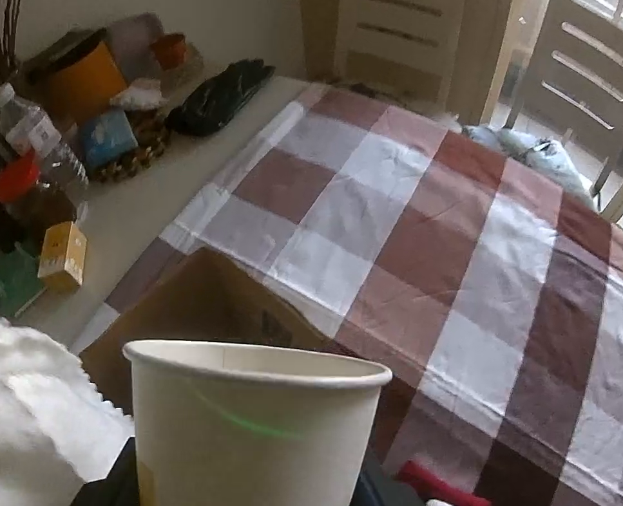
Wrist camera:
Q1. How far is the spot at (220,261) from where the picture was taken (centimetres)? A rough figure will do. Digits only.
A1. 27

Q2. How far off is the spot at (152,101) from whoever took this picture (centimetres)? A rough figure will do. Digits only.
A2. 60

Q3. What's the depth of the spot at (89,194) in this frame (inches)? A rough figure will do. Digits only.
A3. 21

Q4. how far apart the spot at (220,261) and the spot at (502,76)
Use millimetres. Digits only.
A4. 1199

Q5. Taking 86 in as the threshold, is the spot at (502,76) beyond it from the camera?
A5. No.

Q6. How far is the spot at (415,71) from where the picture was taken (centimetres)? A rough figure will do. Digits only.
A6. 108

